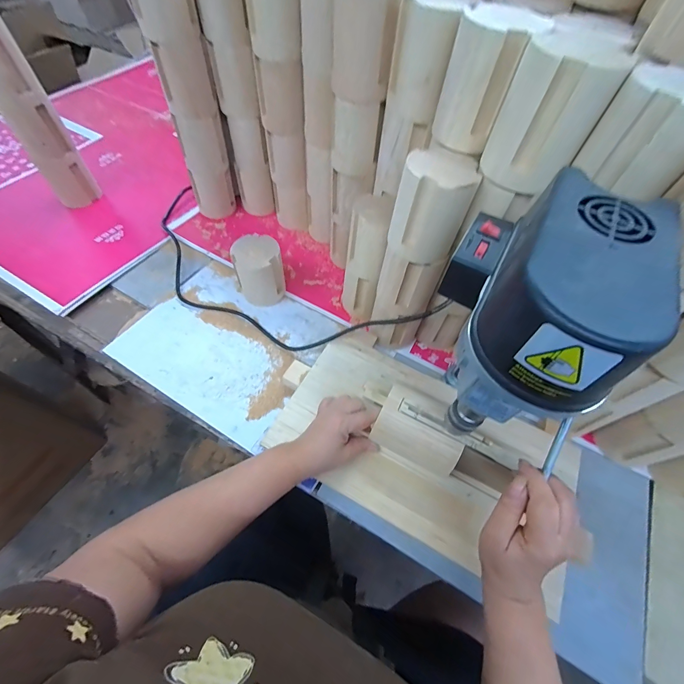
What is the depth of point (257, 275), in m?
0.524
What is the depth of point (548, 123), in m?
0.261
